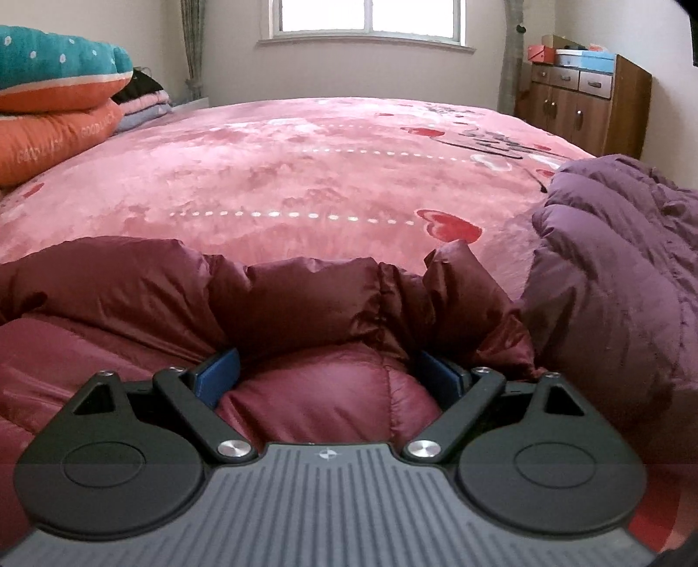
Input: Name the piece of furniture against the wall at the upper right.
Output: It is a brown wooden cabinet with doors and drawers.
Input: Is the point at (297, 83) less than 3.8m from the camera? Write 1 for yes and 0 for no.
Output: 1
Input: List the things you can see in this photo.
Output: Bed, puffy jackets, folded bedding, window, curtains, cabinet, boxes, gripper
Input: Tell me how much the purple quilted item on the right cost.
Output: The photo can't show what the purple quilted item cost.
